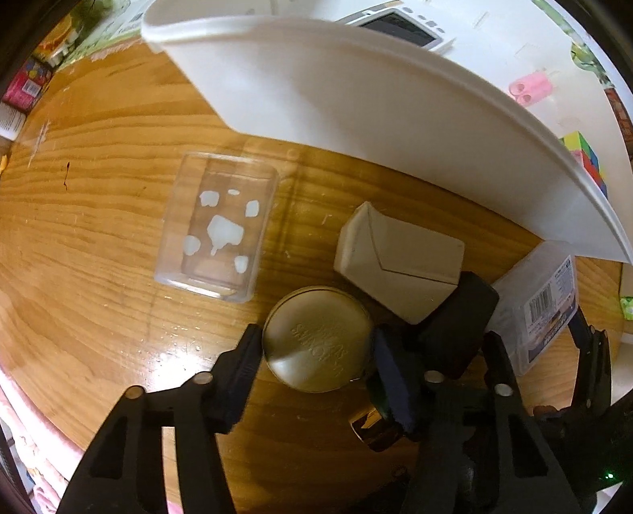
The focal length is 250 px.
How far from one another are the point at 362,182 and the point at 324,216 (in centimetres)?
2.8

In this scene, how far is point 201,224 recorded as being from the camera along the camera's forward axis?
0.120m

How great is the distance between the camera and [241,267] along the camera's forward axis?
0.400 ft

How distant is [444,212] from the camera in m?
0.129

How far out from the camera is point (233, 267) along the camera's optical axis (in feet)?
0.398

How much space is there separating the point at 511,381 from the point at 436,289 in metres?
0.057

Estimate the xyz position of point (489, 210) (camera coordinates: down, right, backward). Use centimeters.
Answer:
(-3.2, 11.4, -13.3)

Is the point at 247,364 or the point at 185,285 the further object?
the point at 185,285

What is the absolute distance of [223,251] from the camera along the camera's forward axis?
4.77 inches

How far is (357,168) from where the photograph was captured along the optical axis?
12.6 centimetres

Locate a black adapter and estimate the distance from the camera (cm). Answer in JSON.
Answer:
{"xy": [455, 323], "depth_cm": 10.4}

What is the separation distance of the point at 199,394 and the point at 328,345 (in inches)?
2.40

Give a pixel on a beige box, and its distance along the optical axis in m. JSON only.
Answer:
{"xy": [395, 262], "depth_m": 0.101}

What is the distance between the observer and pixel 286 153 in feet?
0.404

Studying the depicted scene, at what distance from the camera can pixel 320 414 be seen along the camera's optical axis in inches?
4.97

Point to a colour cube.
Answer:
(587,162)

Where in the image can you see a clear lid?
(219,226)

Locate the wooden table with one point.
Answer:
(94, 247)

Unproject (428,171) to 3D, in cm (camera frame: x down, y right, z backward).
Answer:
(-4.4, 5.8, -11.2)

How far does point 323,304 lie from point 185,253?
7.8 cm

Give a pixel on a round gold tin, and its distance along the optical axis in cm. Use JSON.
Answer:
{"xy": [317, 343], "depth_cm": 10.6}
